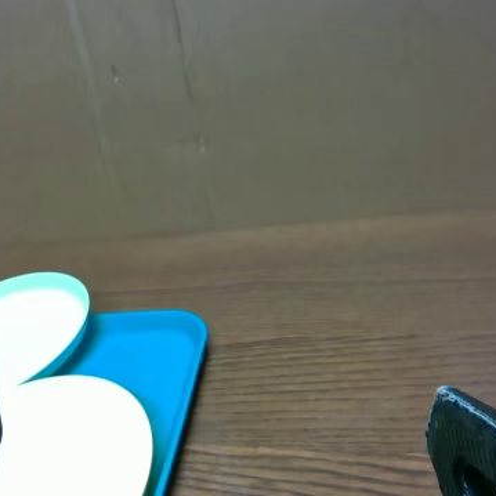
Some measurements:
Does the tray at 140,348 lie closer than 30 in to the tips of the claw?
Yep.

